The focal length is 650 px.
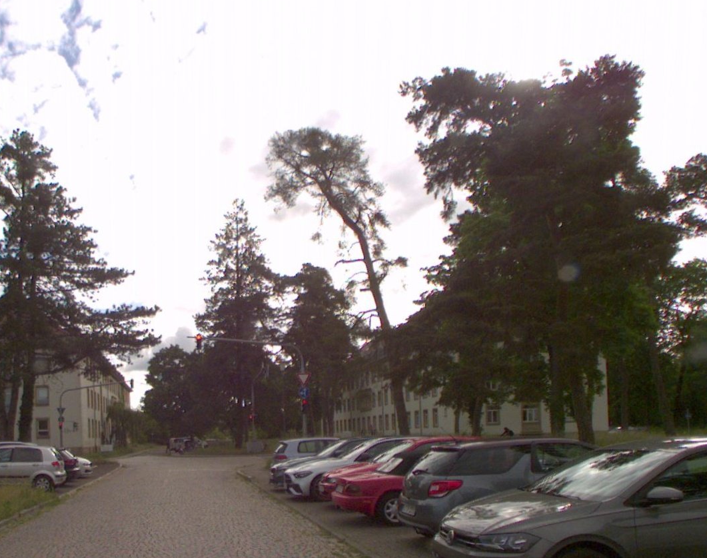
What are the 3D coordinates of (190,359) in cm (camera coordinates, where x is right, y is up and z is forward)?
(-1643, -748, 6384)

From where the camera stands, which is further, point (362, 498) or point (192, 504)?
point (192, 504)

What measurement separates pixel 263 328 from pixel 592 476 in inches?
2124

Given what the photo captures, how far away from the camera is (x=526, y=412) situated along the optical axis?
84757 millimetres

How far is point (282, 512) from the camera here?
518 inches

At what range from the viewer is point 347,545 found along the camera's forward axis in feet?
29.4

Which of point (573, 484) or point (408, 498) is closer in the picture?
point (573, 484)

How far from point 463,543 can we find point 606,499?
1.20 metres

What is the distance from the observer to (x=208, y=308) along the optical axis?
218ft

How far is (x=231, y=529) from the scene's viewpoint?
10.2 m

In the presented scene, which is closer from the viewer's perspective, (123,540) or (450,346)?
(123,540)

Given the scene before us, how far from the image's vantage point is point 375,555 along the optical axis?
26.7ft

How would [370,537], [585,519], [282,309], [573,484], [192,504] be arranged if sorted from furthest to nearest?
1. [282,309]
2. [192,504]
3. [370,537]
4. [573,484]
5. [585,519]

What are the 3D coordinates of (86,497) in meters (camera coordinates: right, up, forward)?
(-7.25, -5.71, 16.01)

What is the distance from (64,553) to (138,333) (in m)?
30.9

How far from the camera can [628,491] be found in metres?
6.01

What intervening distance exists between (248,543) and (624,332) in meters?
28.5

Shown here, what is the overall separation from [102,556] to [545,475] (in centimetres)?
538

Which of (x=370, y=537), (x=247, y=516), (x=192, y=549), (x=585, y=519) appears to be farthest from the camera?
(x=247, y=516)

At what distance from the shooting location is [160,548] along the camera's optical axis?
7956 mm

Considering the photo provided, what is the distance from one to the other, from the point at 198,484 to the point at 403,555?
1368 centimetres

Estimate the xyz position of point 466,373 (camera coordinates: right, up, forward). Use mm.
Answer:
(3333, -2952, 21804)

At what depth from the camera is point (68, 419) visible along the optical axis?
62.2 metres
